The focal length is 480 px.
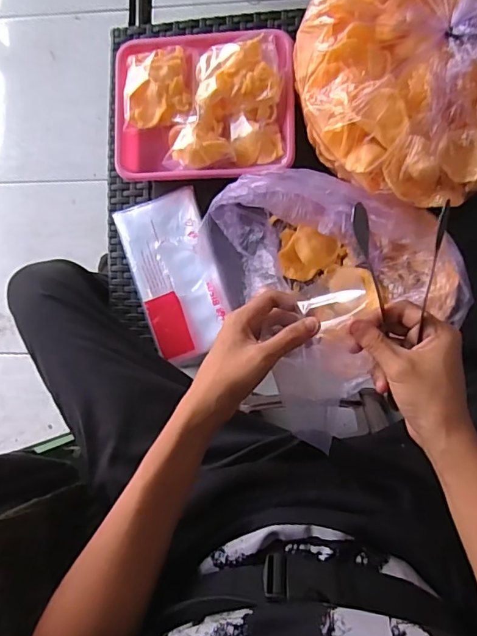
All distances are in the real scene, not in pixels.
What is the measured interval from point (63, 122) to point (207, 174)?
0.70 m

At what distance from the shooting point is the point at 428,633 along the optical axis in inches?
10.81

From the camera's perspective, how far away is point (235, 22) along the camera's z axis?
635 mm

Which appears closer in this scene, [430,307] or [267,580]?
[267,580]

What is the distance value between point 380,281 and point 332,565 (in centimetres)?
32.4

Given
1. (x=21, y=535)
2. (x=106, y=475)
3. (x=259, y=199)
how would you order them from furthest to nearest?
(x=259, y=199) → (x=106, y=475) → (x=21, y=535)

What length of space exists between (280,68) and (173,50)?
133 mm

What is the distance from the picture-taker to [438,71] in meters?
0.47

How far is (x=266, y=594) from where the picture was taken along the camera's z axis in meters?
0.34

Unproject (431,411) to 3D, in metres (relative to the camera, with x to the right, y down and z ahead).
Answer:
(0.146, 0.070, 0.363)

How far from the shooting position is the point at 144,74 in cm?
59.9

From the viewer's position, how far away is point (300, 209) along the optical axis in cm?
55.8

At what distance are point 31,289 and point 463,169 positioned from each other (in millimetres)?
495

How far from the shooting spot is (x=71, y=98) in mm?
1120

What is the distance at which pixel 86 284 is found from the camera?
60.6 cm

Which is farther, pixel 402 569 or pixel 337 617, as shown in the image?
pixel 402 569

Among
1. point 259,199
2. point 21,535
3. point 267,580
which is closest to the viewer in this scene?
point 267,580

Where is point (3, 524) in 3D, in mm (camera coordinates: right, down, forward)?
(-200, 176, 410)

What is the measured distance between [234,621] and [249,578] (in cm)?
5.7

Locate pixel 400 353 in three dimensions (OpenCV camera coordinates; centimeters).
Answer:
(12.8, 2.8, 37.9)

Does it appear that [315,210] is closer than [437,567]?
No

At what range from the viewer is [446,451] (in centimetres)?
36.1

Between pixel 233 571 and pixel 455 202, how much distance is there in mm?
421
